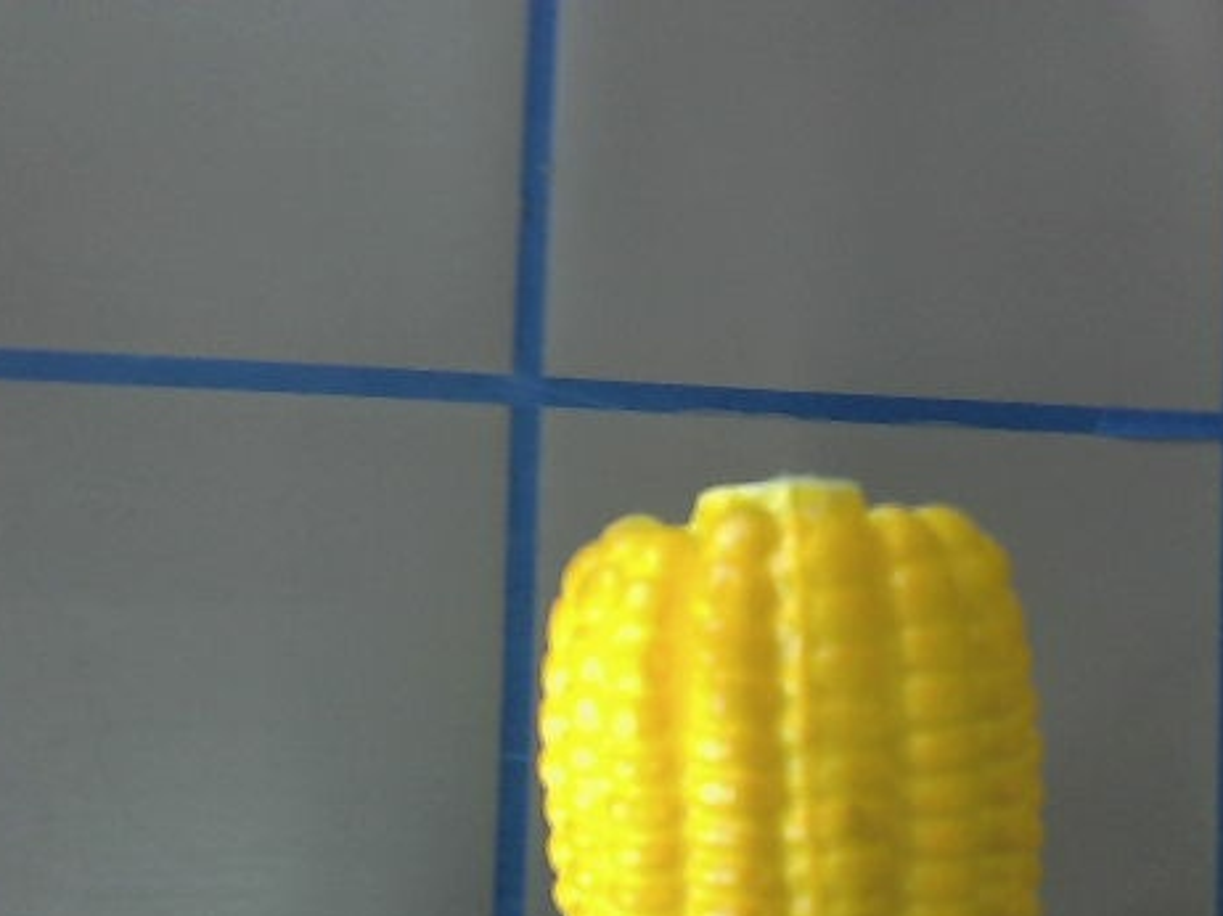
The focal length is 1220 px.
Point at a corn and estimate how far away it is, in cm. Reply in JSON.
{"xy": [792, 753], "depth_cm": 10.7}
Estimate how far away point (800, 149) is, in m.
0.41
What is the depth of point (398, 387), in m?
0.39
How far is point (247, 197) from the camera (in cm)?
38.1
